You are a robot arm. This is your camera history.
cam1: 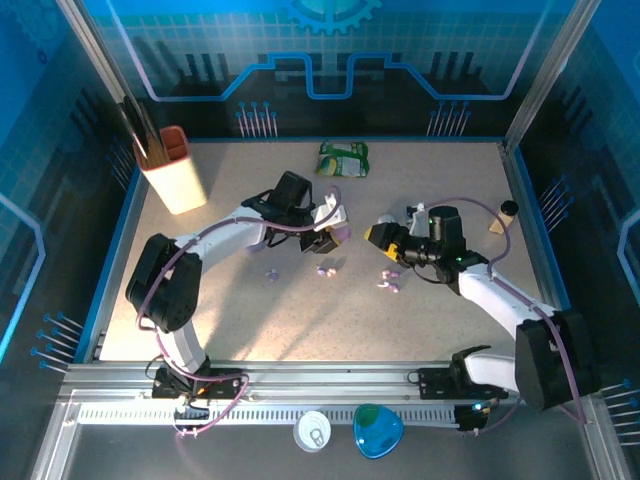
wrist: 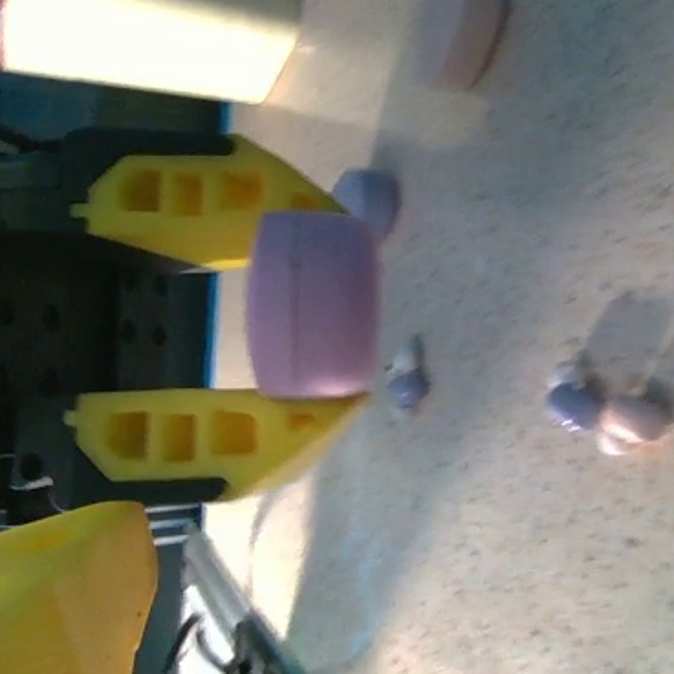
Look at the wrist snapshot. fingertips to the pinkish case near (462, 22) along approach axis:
264 mm
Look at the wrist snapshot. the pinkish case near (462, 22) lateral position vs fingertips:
Right 11 mm
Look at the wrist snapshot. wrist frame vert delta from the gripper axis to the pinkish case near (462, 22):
Up 31 mm
